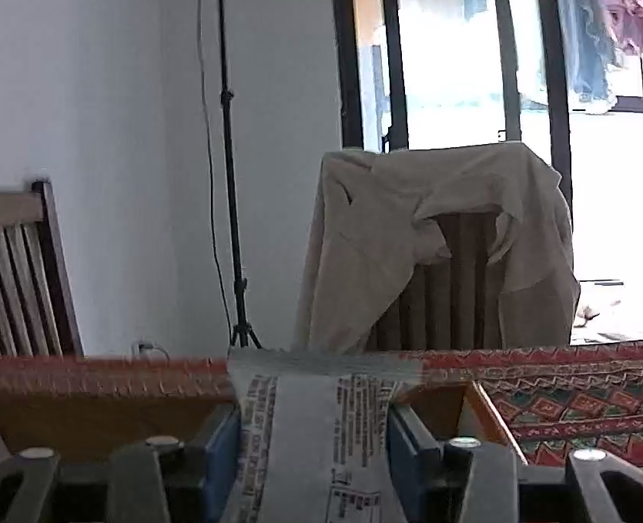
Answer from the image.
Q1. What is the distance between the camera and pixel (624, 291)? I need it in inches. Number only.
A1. 129.8

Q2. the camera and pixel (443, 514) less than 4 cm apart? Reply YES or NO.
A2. NO

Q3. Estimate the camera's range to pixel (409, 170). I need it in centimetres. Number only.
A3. 109.8

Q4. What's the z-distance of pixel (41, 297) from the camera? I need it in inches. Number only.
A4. 41.2

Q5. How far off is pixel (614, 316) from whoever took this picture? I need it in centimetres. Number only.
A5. 310.3

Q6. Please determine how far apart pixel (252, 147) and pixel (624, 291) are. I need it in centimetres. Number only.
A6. 266.3

